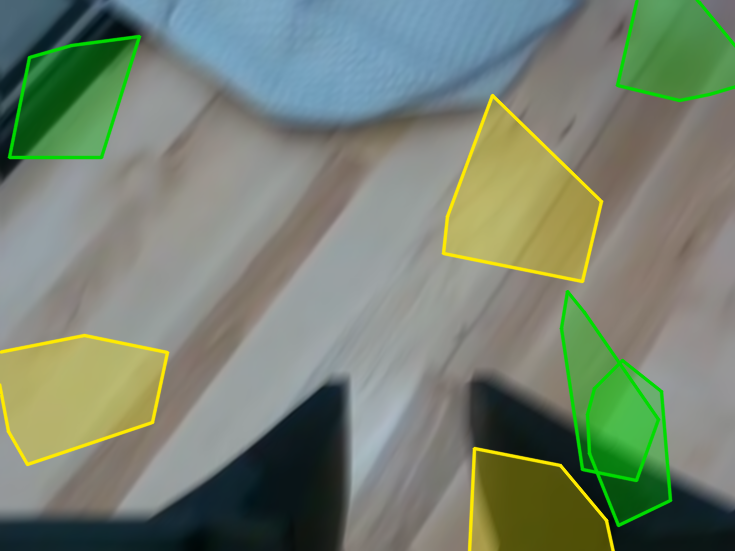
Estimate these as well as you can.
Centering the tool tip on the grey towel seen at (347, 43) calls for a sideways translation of 1.4 centimetres to the left.
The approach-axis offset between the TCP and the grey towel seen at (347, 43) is 30.2 centimetres.
